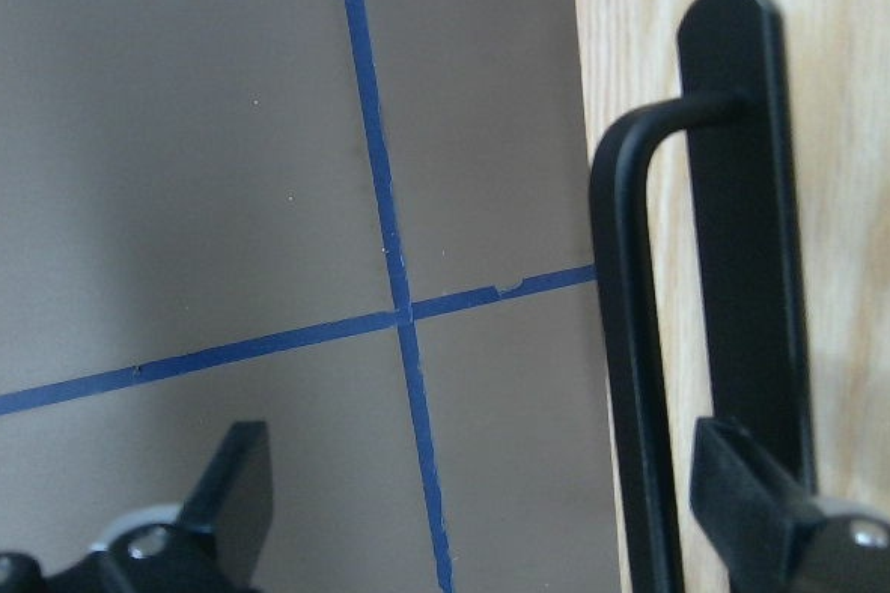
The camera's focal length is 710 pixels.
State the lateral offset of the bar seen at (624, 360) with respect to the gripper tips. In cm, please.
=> It comes to 2.8 cm to the right.
